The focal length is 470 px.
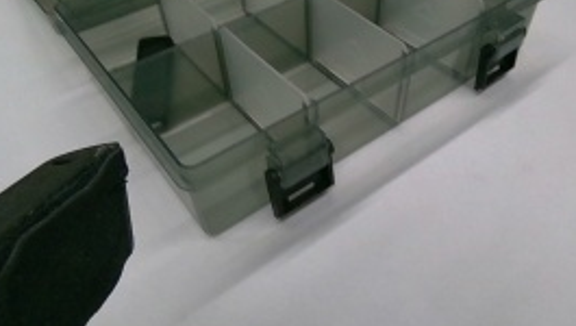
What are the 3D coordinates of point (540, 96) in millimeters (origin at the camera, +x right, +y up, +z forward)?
(123, 32, 219)

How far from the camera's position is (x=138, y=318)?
0.161 m

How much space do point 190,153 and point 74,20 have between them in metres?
0.089

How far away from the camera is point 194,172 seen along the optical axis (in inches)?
5.86

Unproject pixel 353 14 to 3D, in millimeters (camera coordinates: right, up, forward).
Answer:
(28, 63, 199)

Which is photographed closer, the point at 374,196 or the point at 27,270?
the point at 27,270

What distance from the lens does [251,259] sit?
0.172 metres

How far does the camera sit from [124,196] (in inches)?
3.65

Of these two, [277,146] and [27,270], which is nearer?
[27,270]

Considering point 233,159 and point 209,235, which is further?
point 209,235

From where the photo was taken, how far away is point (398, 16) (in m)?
0.243

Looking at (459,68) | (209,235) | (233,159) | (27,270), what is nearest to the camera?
(27,270)

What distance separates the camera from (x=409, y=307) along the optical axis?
0.510ft

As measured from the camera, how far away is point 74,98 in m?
0.240

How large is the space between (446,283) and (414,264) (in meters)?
0.013

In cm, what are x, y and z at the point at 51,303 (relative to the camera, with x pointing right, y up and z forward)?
(-3.4, -2.0, 7.1)

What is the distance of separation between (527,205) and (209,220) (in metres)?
0.122

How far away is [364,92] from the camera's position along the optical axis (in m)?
0.176

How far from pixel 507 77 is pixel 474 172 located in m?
0.070

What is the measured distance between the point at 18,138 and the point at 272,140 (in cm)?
13.4

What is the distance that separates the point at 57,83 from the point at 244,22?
0.109 meters

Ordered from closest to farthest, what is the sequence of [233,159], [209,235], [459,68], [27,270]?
[27,270], [233,159], [209,235], [459,68]

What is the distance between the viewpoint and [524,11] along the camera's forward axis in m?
0.215
